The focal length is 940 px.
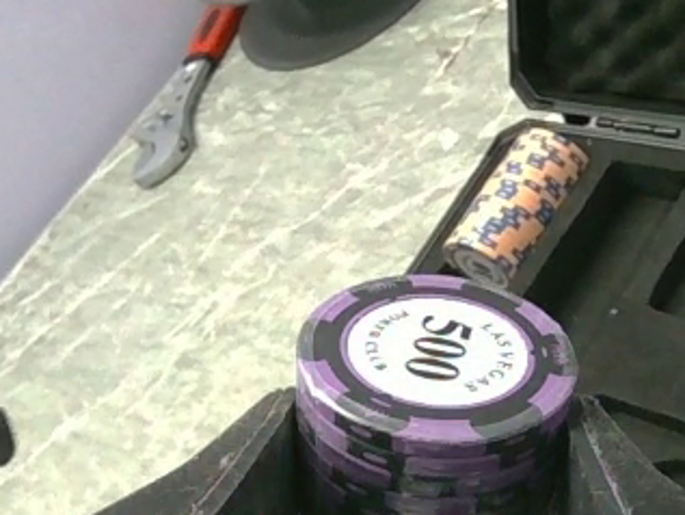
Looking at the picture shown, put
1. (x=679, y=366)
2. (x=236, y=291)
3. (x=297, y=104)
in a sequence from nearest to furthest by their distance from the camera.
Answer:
(x=679, y=366) → (x=236, y=291) → (x=297, y=104)

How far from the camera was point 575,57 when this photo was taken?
17.71 inches

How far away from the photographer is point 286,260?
58.0 centimetres

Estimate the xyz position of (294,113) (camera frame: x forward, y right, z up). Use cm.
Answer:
(67.3, -3.1, 10.0)

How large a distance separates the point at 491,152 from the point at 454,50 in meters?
0.182

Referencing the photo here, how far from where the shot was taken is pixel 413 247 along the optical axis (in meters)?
0.525

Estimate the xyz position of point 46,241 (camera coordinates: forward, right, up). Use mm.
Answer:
(758, -224, 12)

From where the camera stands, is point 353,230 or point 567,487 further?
point 353,230

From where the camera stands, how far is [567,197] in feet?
1.345

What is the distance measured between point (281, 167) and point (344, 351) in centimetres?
51.5

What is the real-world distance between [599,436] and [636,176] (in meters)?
0.310

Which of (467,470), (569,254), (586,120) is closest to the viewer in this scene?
(467,470)

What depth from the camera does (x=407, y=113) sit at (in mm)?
603

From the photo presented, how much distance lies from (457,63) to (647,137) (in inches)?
8.60

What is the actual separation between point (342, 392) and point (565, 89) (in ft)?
1.173

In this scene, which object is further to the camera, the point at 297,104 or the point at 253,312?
the point at 297,104

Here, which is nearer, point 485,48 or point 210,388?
point 210,388

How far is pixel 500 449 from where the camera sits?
0.119 metres

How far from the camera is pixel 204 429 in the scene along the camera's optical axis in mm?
530

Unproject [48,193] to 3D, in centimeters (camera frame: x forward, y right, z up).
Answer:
(82.5, -24.2, 5.2)

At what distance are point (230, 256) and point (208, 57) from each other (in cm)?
22.9

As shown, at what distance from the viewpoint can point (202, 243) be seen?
2.100 ft

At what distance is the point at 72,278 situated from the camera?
2.309 feet
